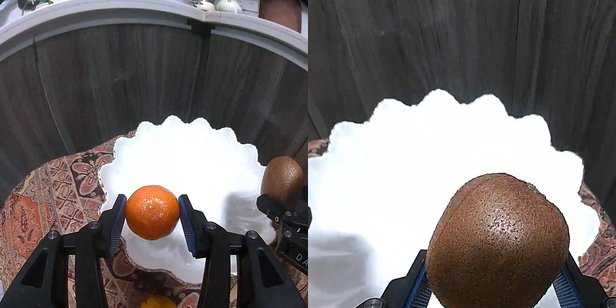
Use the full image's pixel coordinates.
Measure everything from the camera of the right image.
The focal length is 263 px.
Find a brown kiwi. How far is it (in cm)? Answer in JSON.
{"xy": [498, 249], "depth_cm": 8.2}
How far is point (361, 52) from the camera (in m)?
0.337
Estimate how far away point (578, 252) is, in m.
0.183
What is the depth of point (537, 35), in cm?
41.7
